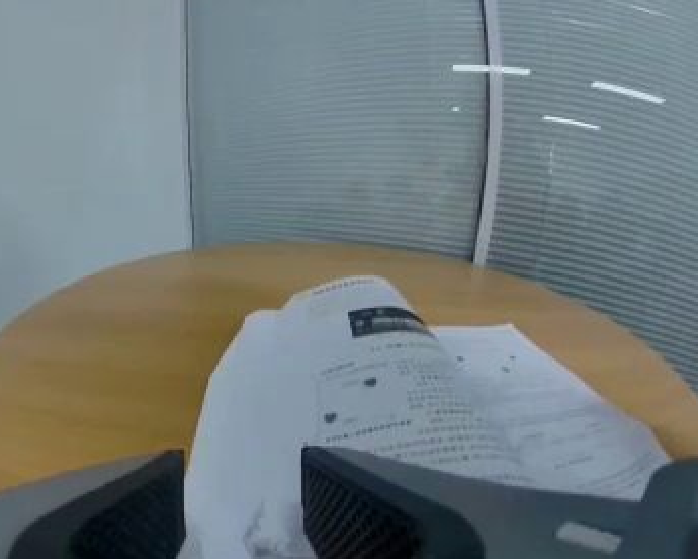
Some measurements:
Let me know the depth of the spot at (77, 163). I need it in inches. Around 31.8 in.
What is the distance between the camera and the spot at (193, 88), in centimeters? The depth is 105.5 cm.
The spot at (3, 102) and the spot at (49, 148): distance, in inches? approx 9.6 in
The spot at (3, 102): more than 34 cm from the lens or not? yes
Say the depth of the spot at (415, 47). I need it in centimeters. Somewhere near 83.8 cm.
